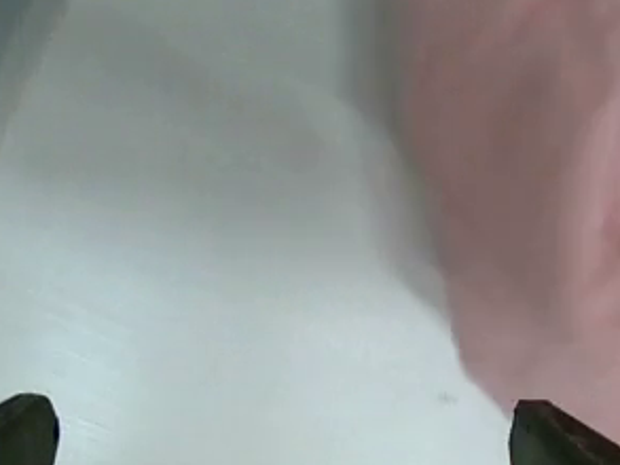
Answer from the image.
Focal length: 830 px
I'm trying to tell which is farther from the camera, the spot at pixel 602,461 or the spot at pixel 297,32.
the spot at pixel 297,32
How distant is the spot at pixel 365,212 from the spot at pixel 297,32 in centimeters?
5.2 cm
distance from camera to the spot at pixel 365,212 in centimeters?
22.0 cm
distance from camera to the spot at pixel 320,411 in centimeters?
27.6 cm
Give me the depth of the spot at pixel 235,275. Use centimeters.
23.9 cm
